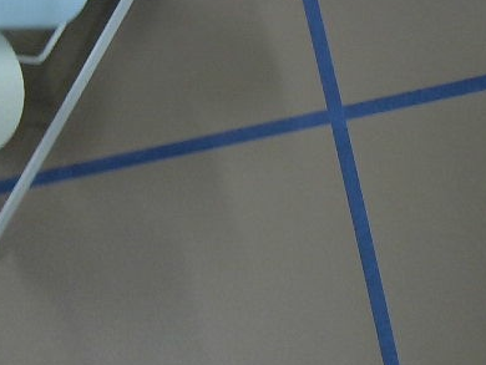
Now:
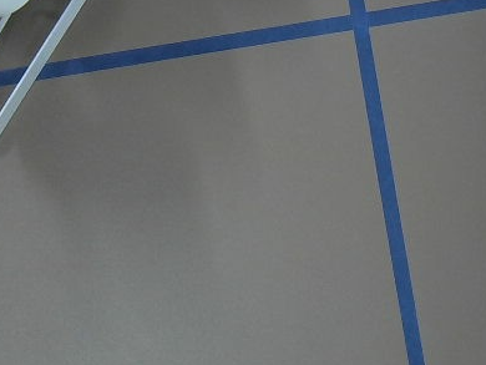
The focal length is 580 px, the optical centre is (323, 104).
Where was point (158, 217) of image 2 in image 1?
[151, 315]
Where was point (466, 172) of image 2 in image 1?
[448, 257]
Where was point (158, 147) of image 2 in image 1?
[148, 248]
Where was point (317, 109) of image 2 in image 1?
[298, 202]
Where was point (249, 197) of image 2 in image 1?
[238, 292]
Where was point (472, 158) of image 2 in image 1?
[453, 243]
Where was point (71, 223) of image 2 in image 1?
[69, 325]
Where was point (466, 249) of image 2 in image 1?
[452, 333]
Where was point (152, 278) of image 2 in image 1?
out of view
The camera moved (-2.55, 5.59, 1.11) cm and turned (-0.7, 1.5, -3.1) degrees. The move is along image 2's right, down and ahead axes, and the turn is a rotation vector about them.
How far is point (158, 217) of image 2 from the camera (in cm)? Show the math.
Match in image 1: (151, 315)
Lens distortion: small
Without the rotation = (151, 315) rotated by (0.7, -1.5, 3.1) degrees = (124, 299)
Disparity in y = 299 - 217 = 82 px
Pixels from centre = 299 - 104 = 195 px
Depth = (focal length * move down - pixels from centre * move ahead) / disparity = (580 * 5.59 - 195 * 1.11) / 82 = (3242.2 - 216.45) / 82 = 3025.75 / 82 = 36.9 cm
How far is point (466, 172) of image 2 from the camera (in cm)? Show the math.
Match in image 1: (448, 257)
Lens distortion: small
Without the rotation = (448, 257) rotated by (0.7, -1.5, 3.1) degrees = (424, 255)
Disparity in y = 255 - 172 = 83 px
Pixels from centre = 255 - 104 = 151 px
Depth = (focal length * move down - pixels from centre * move ahead) / disparity = (580 * 5.59 - 151 * 1.11) / 83 = (3242.2 - 167.61) / 83 = 3074.59 / 83 = 37.0 cm
